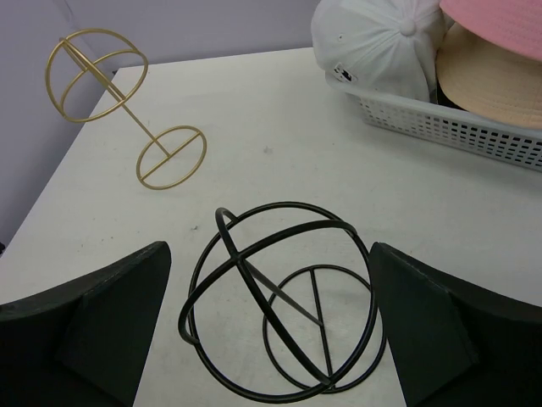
Q1. Which side edge of the image is the basket located at (463,131) not close to, right or left?
A: left B: right
A1. A: left

Q2. Placing a thin print of this photo face up on a lightbox and looking down, which side would the tan hat located at (494,82) appear on: left or right?
A: left B: right
A2. B: right

Q3. If the two objects switched spots, which would shift right in the camera's view, the tan hat located at (494,82) or the white cap located at (375,44)?
A: the tan hat B: the white cap
A3. B: the white cap

Q4. Would the pink hat located at (506,23) have to move rightward in the picture to reach its centre?
A: no B: yes
A4. A: no

Q5. Quick one, camera's view: which side of the pink hat located at (506,23) is closer to the gripper, left or right?
A: right B: left
A5. B: left

Q6. To extend this photo's scene beyond the gripper, continuing away from the white cap located at (375,44), should I add canvas on the right or left edge?
A: left B: right
A6. A: left

